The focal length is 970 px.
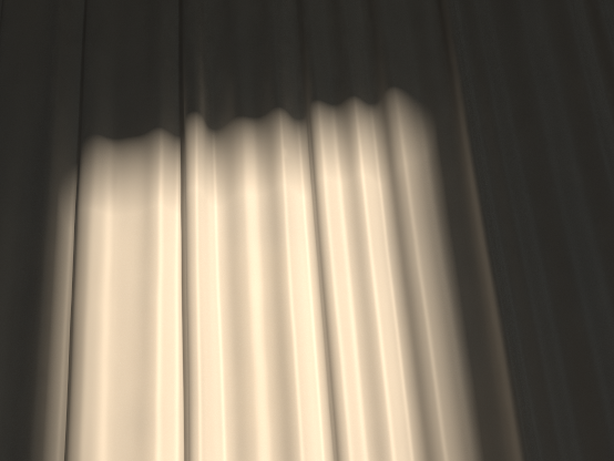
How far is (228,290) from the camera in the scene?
15.3 feet

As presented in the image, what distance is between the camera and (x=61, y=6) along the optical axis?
5.66m

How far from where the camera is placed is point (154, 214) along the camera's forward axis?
4.88 m

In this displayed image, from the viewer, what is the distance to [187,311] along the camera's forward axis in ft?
14.9

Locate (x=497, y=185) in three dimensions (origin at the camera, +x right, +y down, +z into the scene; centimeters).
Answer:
(88, -20, 470)

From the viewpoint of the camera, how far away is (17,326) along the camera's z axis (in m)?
4.73

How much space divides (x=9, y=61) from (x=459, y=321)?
2974 millimetres

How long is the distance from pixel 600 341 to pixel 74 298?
2.41 m

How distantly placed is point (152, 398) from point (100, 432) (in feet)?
0.95

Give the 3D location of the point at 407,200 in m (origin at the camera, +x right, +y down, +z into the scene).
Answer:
(0.47, -0.14, 4.67)

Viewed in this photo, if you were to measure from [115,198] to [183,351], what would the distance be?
0.95 meters

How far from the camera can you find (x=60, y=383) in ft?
15.0

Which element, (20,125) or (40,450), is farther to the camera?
(20,125)

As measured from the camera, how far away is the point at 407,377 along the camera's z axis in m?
4.31

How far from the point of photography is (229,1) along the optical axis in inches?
216

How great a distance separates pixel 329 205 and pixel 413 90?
0.78 meters

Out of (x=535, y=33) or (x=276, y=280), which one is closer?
(x=276, y=280)

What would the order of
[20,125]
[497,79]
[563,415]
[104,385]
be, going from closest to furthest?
1. [563,415]
2. [104,385]
3. [497,79]
4. [20,125]

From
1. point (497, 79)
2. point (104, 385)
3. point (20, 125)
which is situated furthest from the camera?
point (20, 125)

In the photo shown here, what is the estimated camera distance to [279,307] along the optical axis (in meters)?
4.52

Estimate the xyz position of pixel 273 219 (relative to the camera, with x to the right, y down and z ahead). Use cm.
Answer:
(-17, -5, 477)

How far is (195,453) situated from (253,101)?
6.32ft
